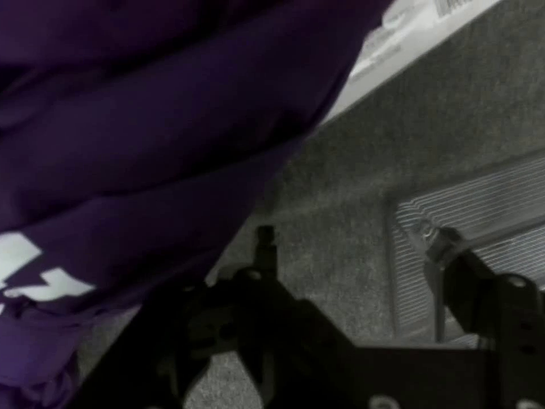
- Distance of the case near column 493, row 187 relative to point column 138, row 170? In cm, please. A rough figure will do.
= 19
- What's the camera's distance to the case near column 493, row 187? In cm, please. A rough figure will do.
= 21
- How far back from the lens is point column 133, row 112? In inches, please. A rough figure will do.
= 3
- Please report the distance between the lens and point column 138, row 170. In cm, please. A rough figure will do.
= 9
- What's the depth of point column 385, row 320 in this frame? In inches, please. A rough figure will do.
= 9
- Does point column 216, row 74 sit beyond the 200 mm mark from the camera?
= No
